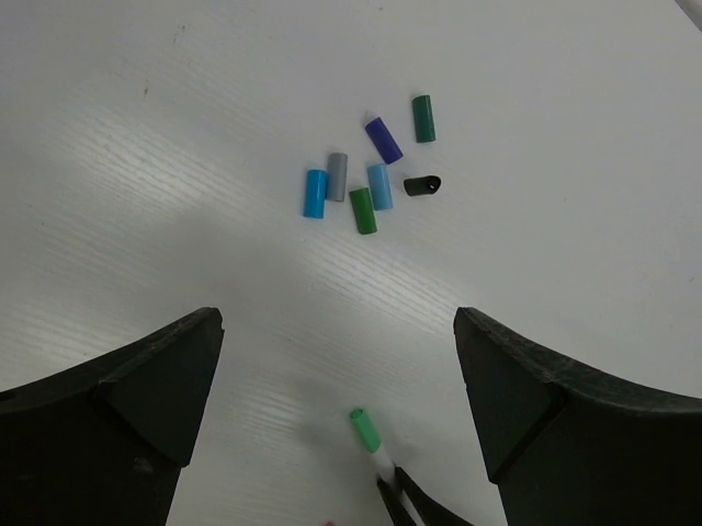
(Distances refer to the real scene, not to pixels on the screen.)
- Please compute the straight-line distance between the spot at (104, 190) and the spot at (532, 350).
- approximately 232 millimetres
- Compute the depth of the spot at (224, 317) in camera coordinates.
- approximately 264 millimetres
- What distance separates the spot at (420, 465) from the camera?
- approximately 326 millimetres
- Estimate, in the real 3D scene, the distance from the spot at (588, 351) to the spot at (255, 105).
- approximately 336 millimetres
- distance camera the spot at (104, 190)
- approximately 234 millimetres
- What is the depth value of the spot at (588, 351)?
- approximately 374 millimetres
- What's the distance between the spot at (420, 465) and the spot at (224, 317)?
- approximately 188 millimetres
